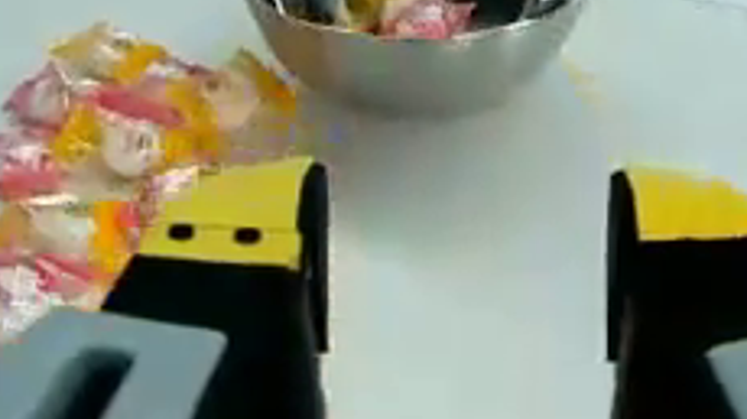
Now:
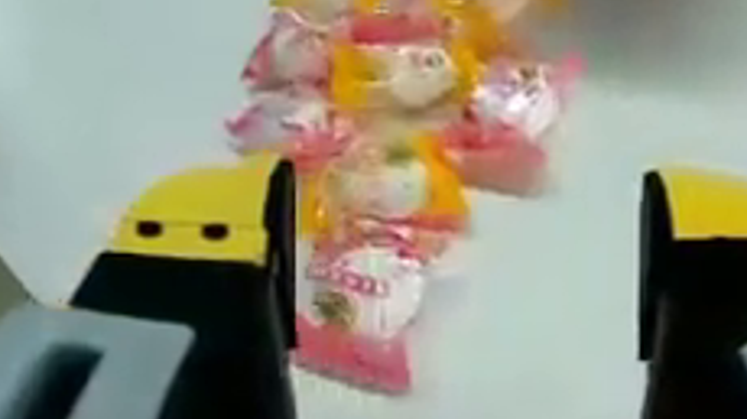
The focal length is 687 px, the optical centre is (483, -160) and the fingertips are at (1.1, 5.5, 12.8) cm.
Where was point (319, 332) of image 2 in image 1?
out of view
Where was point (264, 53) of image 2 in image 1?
[25, 93]
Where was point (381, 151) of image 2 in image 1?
[72, 202]
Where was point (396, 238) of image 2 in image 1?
[41, 271]
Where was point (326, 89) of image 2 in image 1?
[53, 137]
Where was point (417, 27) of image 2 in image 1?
[146, 109]
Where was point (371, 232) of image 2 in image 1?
[24, 259]
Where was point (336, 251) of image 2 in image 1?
out of view
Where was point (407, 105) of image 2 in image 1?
[116, 172]
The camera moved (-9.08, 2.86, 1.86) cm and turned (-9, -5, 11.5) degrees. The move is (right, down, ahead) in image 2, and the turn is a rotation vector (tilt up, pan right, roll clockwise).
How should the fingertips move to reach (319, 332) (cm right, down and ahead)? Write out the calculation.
Match in image 1: out of view, so can't triangulate
Depth ≈ 17.7 cm
Right of the camera ≈ -5.3 cm
Down from the camera ≈ 16.1 cm
From the fingertips = (right, down, depth) − fingertips = (-5.3, 16.1, 17.7) − (1.1, 5.5, 12.8) = (-6.4, 10.6, 4.9) cm
Between the fingers? no
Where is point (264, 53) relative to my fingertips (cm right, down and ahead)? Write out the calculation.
Match in image 1: (25, 93)
Lens distortion: too large to triangulate
Depth ≈ 33.3 cm
Right of the camera ≈ -11.4 cm
Down from the camera ≈ 11.1 cm
From the fingertips = (right, down, depth) − fingertips = (-11.4, 11.1, 33.3) − (1.1, 5.5, 12.8) = (-12.5, 5.6, 20.5) cm
Between the fingers? no
